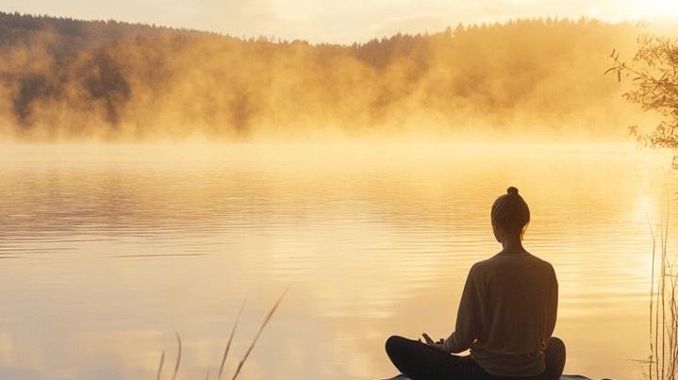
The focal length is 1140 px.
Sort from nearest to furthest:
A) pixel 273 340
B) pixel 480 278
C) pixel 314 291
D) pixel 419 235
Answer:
pixel 480 278, pixel 273 340, pixel 314 291, pixel 419 235

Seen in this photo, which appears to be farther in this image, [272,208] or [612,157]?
[612,157]

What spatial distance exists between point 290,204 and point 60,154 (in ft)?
145

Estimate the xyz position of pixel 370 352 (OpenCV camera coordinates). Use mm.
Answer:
(284, 1505, 10687)

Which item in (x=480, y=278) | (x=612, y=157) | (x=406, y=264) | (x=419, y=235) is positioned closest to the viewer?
(x=480, y=278)

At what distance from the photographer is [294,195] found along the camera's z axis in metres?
32.3

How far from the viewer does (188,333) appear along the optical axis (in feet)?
37.6

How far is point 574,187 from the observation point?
1484 inches

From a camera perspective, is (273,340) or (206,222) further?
(206,222)

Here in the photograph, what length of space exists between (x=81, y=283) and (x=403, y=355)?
7.53m

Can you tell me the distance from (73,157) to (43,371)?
55.0 metres

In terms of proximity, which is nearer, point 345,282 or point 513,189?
point 513,189

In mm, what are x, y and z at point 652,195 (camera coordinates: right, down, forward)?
(9195, 162, 34525)

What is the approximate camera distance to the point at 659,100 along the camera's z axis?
1126 cm

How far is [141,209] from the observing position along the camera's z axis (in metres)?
26.7

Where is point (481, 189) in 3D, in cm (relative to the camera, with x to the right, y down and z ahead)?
(427, -3, 3487)

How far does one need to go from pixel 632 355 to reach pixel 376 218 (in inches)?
585

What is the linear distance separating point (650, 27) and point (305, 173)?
3466cm

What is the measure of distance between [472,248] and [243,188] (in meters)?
17.1

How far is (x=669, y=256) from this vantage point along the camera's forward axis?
60.6 ft

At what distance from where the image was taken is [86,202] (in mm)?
28893

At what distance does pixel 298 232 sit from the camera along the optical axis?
22.0 meters

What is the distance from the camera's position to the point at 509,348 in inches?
314
